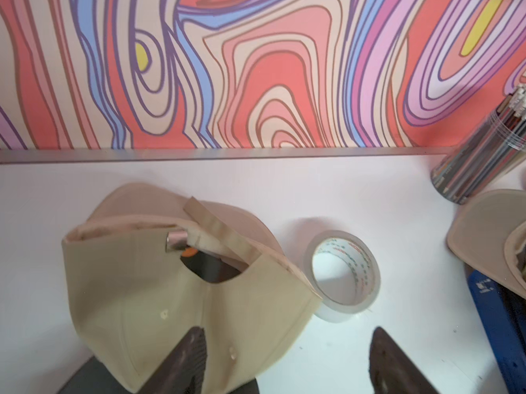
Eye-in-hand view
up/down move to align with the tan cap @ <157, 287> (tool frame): Down by 10 cm.
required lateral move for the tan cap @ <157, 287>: Left.
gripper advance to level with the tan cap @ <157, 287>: 12 cm.
